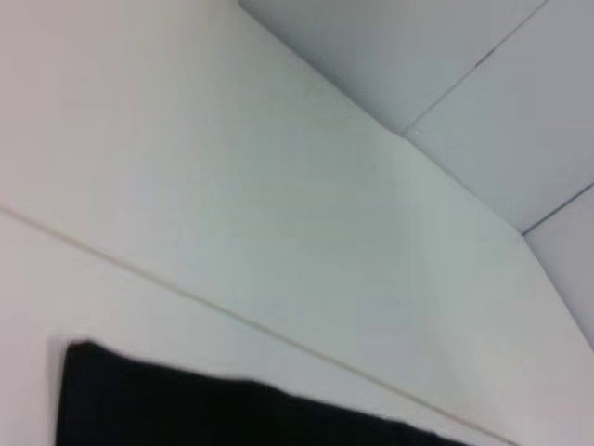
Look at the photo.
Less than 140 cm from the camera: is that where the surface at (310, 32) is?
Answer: yes
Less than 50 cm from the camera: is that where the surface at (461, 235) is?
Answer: no
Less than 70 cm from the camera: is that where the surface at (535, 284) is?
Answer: no
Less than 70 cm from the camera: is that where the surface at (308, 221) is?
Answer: yes
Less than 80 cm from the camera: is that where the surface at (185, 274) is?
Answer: yes
